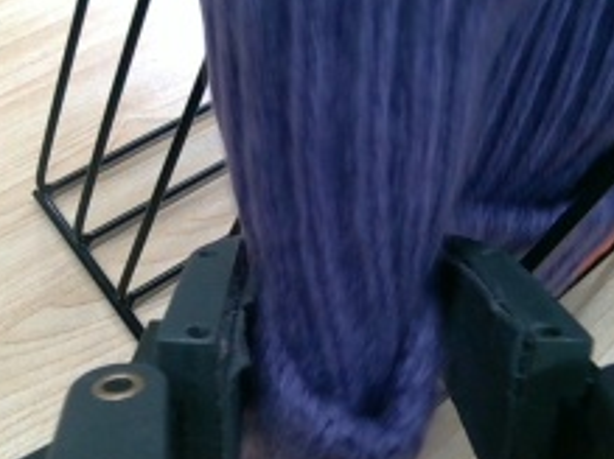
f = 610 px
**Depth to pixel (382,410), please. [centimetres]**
10 cm.

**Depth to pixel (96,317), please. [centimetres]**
21 cm.

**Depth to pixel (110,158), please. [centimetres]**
25 cm.

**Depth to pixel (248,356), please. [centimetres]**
8 cm.

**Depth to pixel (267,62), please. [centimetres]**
8 cm.

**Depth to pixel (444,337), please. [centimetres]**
9 cm.

